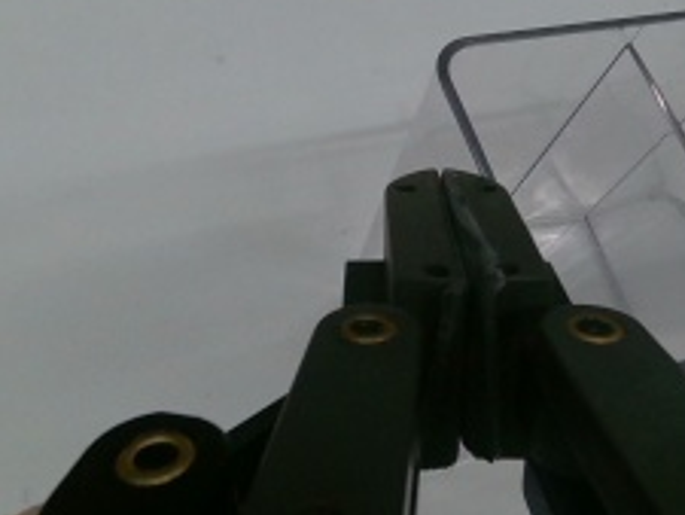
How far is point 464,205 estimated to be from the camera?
97 millimetres

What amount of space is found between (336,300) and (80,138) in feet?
0.299

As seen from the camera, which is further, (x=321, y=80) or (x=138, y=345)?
(x=321, y=80)

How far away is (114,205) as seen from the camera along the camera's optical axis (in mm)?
196

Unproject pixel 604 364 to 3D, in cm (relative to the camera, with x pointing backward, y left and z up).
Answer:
(-6.8, -2.7, -1.1)

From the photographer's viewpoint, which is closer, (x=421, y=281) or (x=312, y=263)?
(x=421, y=281)

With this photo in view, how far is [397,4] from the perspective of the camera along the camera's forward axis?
241mm

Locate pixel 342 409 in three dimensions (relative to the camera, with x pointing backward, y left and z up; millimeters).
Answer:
(-63, 0, -14)

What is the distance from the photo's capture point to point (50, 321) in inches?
7.13

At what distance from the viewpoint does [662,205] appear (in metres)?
0.223

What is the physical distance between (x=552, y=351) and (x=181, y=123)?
16.5 cm

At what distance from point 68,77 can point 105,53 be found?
0.014 m

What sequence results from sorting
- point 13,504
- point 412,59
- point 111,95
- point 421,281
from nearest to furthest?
point 421,281 < point 13,504 < point 111,95 < point 412,59

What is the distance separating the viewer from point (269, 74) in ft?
0.725

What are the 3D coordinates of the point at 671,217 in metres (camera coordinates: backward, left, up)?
(-0.222, -0.115, 0.014)

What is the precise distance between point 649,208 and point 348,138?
108mm

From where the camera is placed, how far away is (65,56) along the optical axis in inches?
8.38

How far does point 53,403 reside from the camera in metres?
0.174

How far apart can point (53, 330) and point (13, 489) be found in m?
0.039

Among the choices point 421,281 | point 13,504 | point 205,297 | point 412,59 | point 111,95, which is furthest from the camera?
point 412,59

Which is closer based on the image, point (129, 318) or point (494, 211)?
point (494, 211)

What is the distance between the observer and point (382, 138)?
218 millimetres

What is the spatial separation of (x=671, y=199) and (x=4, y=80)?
8.80 inches
